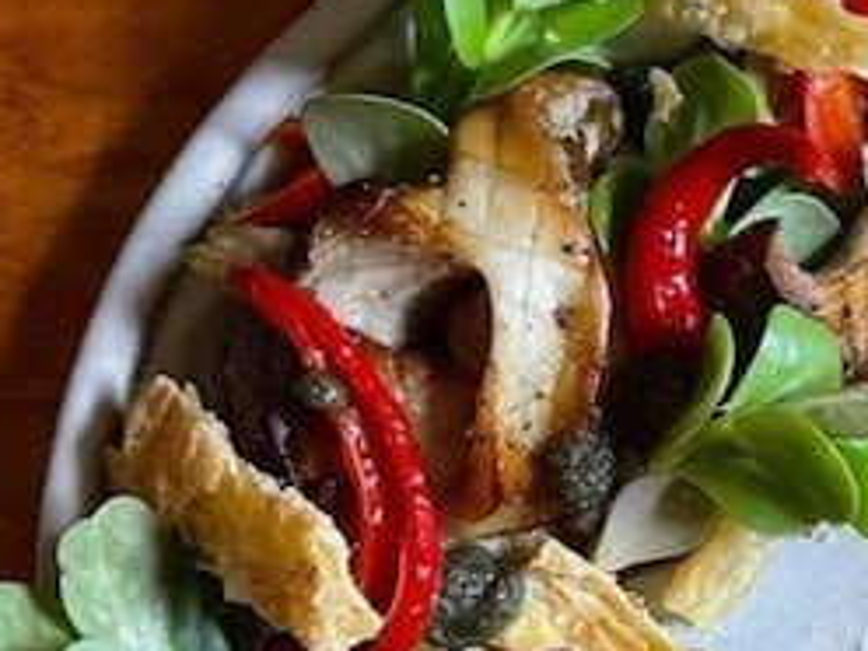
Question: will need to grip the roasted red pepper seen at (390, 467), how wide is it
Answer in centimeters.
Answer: About 1.0 cm, judging by the image.

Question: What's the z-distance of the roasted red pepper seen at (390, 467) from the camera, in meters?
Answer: I'd say 0.561 m.

